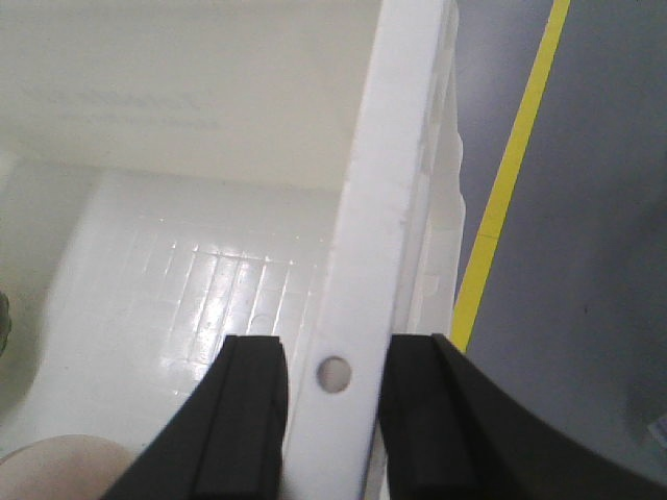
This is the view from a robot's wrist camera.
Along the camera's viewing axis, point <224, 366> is 10 centimeters out.
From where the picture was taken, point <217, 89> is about 27 centimeters away.
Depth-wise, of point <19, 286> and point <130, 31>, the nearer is point <130, 31>.
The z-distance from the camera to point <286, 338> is 33 centimeters.
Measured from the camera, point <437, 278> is 28 centimeters away.
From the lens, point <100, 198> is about 40 centimeters away.
